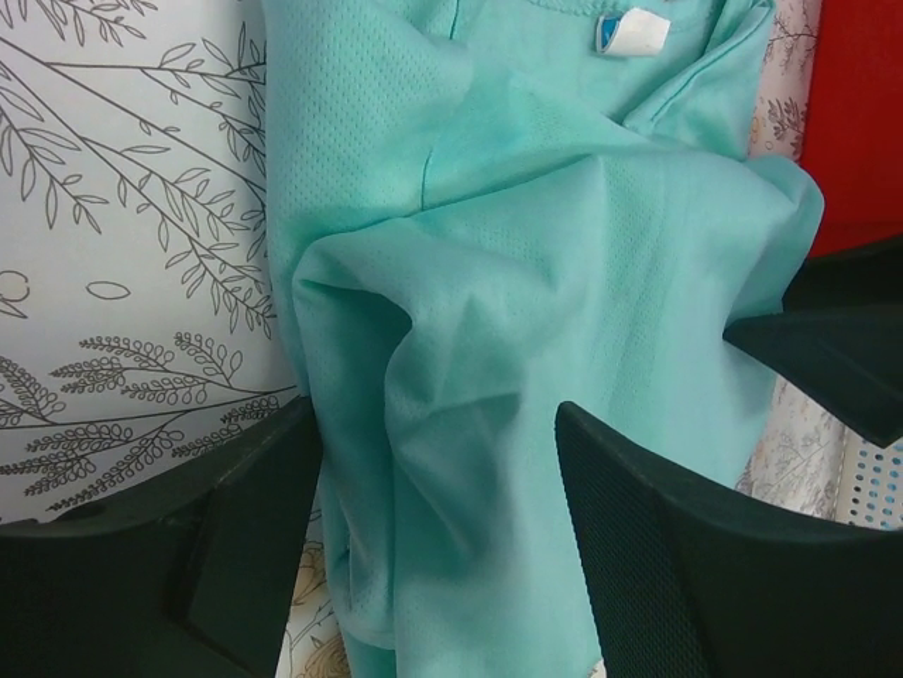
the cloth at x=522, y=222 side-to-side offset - right 2.4 centimetres
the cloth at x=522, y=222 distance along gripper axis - 4.2 centimetres
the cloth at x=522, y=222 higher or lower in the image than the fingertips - higher
